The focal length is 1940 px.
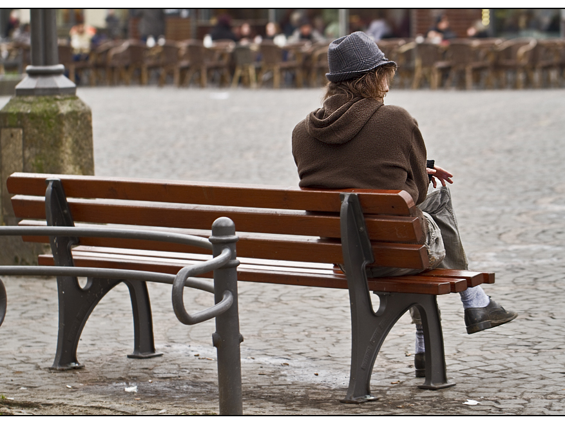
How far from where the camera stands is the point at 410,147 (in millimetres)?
7267

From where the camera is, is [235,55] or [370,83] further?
[235,55]

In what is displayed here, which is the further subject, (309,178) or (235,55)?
(235,55)

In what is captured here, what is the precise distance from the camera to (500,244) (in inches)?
522

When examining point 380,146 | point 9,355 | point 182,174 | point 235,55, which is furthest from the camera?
point 235,55

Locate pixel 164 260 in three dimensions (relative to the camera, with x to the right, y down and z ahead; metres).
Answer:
(-0.51, 0.21, 8.40)

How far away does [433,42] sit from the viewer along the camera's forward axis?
1658 inches

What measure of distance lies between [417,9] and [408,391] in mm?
49532

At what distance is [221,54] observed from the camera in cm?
4606

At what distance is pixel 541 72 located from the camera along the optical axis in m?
41.6

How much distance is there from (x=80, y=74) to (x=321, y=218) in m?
43.5

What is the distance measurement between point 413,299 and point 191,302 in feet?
12.5

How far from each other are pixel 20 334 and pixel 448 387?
290 centimetres

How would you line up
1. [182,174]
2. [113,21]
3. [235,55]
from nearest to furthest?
[182,174] < [235,55] < [113,21]

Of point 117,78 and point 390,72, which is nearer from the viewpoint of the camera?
point 390,72

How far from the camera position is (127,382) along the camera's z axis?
815cm

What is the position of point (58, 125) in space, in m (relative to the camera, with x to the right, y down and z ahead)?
(-1.41, -0.55, 12.20)

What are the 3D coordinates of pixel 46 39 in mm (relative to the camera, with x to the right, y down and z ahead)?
(-1526, -1115, 12526)

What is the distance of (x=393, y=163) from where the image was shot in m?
7.24

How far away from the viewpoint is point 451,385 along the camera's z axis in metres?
7.73

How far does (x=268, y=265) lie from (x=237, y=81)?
122 feet

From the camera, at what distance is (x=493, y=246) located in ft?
43.2

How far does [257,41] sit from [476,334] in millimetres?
40377
